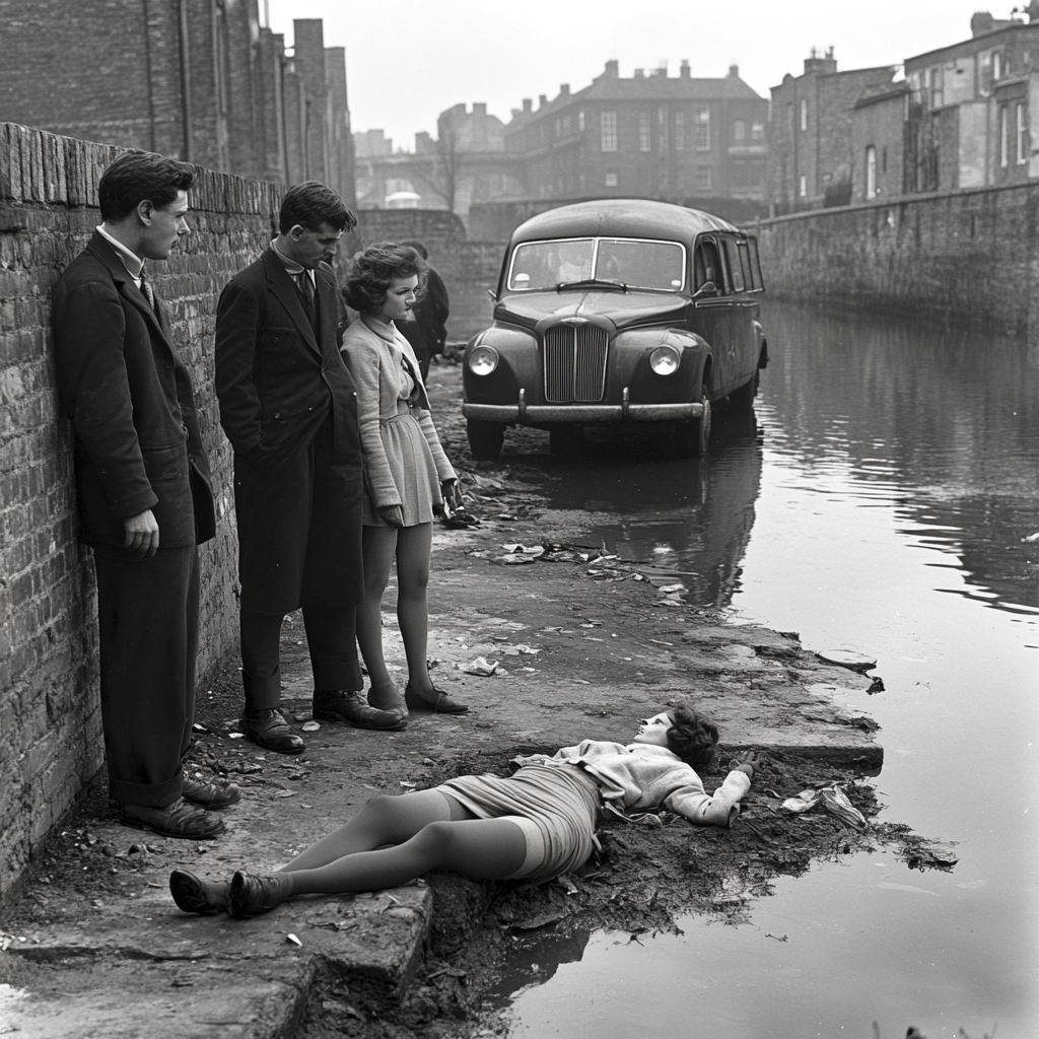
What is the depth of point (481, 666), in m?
6.211
